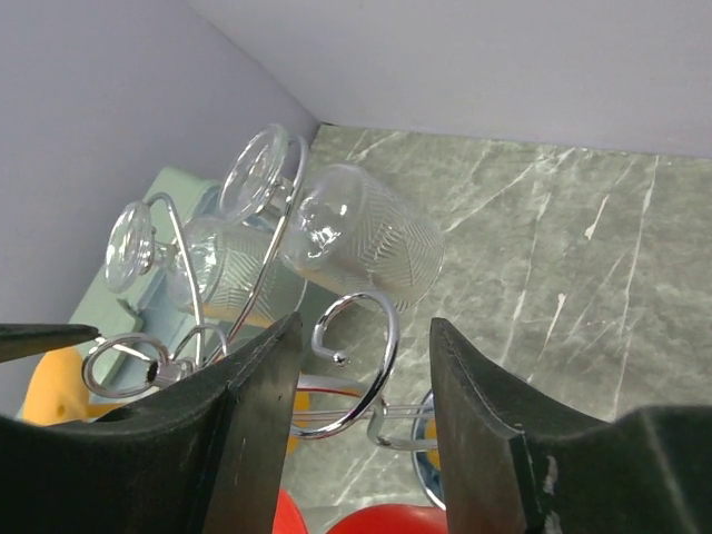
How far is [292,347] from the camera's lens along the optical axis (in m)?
0.13

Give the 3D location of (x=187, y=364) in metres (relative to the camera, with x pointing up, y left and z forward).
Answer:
(-0.045, 0.078, 0.228)

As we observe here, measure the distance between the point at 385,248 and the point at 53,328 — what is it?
16.7cm

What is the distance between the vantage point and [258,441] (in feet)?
0.32

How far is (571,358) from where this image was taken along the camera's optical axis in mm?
433

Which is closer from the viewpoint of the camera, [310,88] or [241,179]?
[241,179]

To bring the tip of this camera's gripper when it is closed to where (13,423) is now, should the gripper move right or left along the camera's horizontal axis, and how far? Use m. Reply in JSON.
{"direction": "left", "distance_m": 0.029}

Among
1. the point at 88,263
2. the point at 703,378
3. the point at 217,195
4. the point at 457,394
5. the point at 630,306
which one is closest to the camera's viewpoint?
the point at 457,394

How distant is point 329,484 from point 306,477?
1.54 inches

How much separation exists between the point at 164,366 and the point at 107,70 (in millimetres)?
557

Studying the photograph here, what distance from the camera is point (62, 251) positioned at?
656mm

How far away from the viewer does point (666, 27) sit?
0.32m

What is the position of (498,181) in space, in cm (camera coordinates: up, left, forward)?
(9.9, -16.7, 55.3)

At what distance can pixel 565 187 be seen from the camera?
496 millimetres

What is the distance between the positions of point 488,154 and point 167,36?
464mm

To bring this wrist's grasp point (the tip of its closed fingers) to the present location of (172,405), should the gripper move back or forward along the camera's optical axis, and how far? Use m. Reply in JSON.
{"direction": "back", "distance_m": 0.069}

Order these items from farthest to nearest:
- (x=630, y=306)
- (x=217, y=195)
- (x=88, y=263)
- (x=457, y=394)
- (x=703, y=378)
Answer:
1. (x=88, y=263)
2. (x=217, y=195)
3. (x=630, y=306)
4. (x=703, y=378)
5. (x=457, y=394)

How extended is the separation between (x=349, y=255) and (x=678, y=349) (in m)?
0.31

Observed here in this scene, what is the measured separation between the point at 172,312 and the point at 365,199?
37.2 cm

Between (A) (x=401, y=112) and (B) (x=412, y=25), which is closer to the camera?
(B) (x=412, y=25)

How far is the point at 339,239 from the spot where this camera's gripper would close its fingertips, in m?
0.10

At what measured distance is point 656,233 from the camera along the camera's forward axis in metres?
0.42

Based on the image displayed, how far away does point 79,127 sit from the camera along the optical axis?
631 mm

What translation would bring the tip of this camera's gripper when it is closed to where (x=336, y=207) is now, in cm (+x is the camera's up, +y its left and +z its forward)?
(4.7, 1.2, 9.1)

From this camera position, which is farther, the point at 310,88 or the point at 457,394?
the point at 310,88

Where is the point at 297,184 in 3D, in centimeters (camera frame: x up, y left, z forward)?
(3.8, 2.7, 22.4)

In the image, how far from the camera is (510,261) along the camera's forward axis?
0.51 meters
